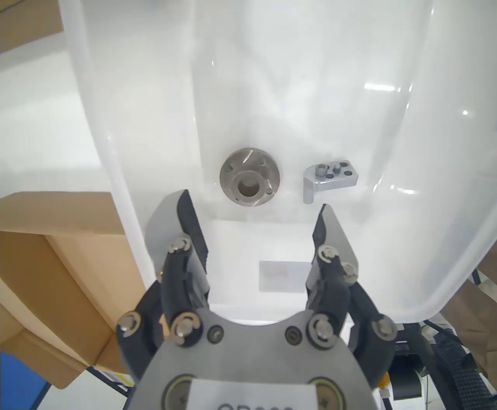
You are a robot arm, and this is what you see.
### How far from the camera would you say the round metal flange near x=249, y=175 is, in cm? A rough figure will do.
16 cm

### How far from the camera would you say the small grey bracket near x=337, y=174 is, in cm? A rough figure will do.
15 cm

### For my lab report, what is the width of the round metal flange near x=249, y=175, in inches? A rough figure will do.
2 in

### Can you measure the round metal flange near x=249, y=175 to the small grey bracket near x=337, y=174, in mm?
72 mm

